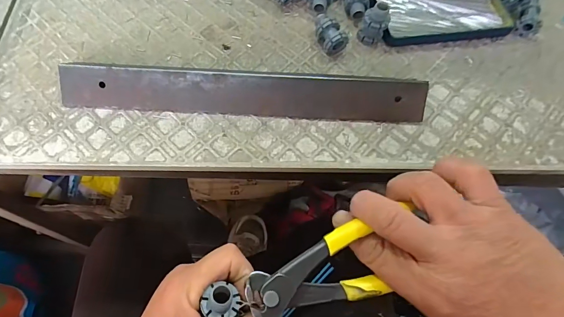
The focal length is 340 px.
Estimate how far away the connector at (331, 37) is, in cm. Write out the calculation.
Edge pixels: (316, 17), (342, 51)
Real span ≈ 4.2 cm
Span in the image = √((342 − 316)² + (51 − 17)²) = 43 px
Depth = focal length × real span / span in the image = 340 × 4.2 / 43 = 33.2 cm
